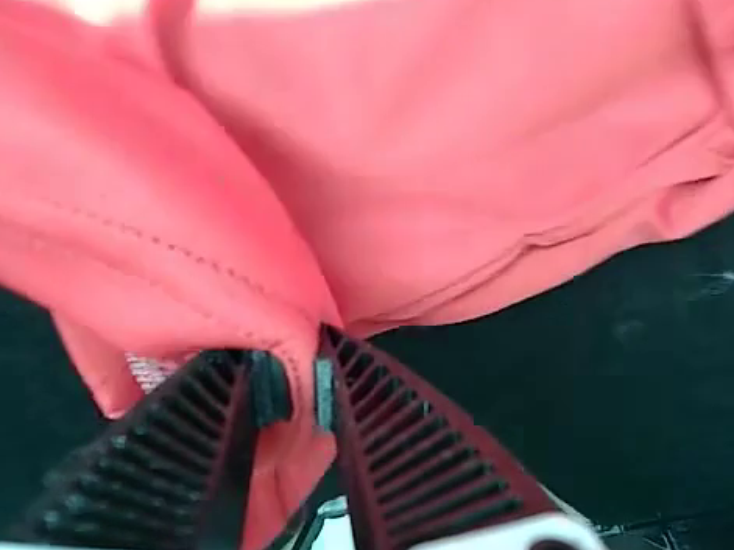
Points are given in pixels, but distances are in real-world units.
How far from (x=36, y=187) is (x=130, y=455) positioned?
2.13 inches

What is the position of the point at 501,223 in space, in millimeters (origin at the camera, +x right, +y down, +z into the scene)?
(34, -13, 179)

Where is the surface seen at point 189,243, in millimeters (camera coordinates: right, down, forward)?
(-32, -6, 126)

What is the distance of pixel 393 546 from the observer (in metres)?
0.08

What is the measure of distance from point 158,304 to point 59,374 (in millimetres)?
98

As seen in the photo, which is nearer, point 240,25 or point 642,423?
point 240,25

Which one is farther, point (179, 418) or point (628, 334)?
point (628, 334)

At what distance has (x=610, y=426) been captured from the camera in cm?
24.9

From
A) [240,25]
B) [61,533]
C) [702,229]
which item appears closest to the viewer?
[61,533]

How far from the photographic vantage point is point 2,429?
21.9cm

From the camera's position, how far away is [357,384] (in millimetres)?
115

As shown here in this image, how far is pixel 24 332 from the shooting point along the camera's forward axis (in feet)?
0.65

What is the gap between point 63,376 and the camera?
8.19 inches

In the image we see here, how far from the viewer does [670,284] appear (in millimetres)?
210

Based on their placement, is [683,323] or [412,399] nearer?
[412,399]

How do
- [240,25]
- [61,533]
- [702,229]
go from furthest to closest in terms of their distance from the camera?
1. [702,229]
2. [240,25]
3. [61,533]

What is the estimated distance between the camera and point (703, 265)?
0.676 feet

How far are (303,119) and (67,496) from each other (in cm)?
9.5

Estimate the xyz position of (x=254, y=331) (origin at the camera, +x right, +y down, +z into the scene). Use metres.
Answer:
(-0.020, 0.010, 0.126)

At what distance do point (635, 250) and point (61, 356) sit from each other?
0.542 feet

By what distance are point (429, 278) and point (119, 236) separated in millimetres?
83

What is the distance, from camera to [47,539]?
0.08 m
